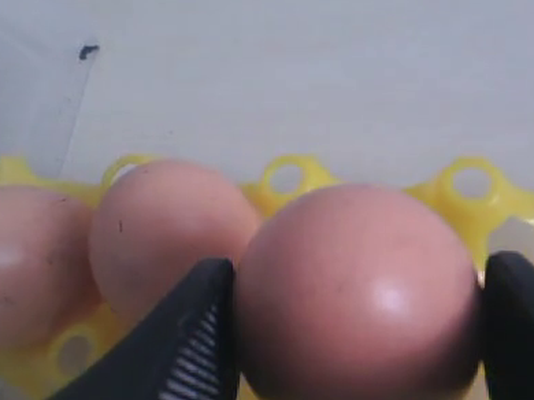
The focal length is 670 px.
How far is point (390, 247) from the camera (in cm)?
10.1
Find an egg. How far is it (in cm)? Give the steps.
Pixel: (356, 292)
Edges: (234, 318), (477, 318)
Size in pixels = 477 - 234 = 243 px
Actual size ≈ 3.7 cm
Distance from the camera = focal length · actual size / size in pixels = 670 · 3.7 / 243 = 10.2 cm
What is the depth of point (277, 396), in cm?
10.0
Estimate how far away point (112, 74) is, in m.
0.265
